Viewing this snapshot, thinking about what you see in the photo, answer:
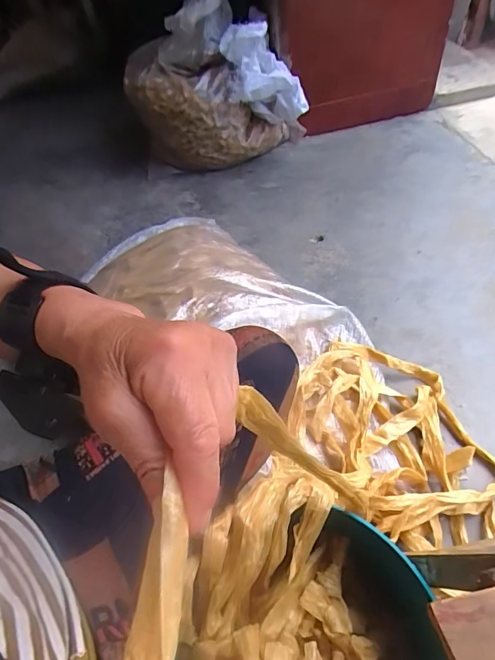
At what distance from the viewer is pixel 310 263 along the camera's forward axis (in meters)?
1.03

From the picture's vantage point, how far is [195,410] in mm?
173

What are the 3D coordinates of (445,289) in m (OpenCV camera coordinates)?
(0.442, -0.091, 0.921)

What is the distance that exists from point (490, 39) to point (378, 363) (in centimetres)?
194.9

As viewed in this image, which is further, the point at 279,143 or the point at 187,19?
the point at 279,143

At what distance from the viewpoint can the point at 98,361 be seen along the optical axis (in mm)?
194

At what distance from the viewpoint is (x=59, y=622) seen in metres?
0.28

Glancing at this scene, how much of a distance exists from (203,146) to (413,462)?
42.54 inches

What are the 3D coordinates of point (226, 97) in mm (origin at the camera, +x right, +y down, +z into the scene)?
(-60, -667, 1202)

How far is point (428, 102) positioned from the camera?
4.996 ft

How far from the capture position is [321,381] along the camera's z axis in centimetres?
70.1

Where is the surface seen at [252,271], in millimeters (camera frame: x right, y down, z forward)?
(12, -123, 865)

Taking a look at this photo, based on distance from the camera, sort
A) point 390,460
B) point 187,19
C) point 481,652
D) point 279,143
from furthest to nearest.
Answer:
point 279,143
point 187,19
point 390,460
point 481,652

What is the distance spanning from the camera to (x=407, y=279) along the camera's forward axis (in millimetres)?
957

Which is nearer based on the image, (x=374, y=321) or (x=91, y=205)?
(x=374, y=321)

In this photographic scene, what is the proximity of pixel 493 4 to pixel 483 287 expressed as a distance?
1847mm

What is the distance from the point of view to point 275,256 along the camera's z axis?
3.436ft

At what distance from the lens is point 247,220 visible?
117.9cm

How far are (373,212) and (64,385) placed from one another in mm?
1059

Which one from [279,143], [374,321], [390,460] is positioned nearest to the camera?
[390,460]

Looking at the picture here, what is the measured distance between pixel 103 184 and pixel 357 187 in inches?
31.44

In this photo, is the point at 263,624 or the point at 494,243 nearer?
the point at 263,624

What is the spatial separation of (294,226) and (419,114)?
0.77 meters
